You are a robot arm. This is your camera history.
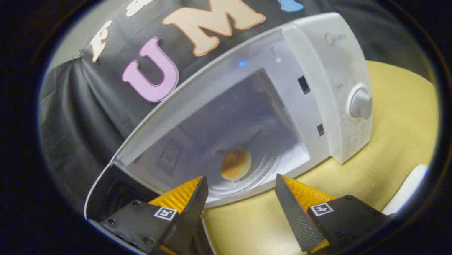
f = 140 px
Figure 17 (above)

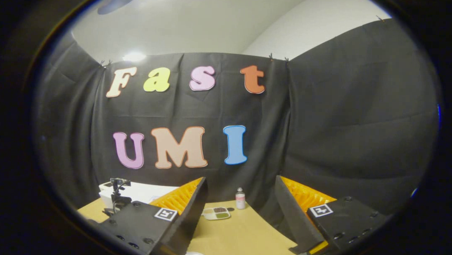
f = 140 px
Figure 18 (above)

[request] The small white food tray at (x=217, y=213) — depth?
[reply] 27 in.
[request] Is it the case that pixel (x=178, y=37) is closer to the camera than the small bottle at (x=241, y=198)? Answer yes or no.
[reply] No.
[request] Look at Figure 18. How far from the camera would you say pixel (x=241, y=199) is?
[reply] 30 in.
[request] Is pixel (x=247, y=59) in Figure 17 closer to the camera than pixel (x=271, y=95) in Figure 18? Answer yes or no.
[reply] Yes.
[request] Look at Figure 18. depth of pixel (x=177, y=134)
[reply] 35 in.
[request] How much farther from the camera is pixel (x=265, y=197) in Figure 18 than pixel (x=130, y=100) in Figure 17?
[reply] 20 in.
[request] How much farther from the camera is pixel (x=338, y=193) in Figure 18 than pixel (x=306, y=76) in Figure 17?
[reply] 15 in.
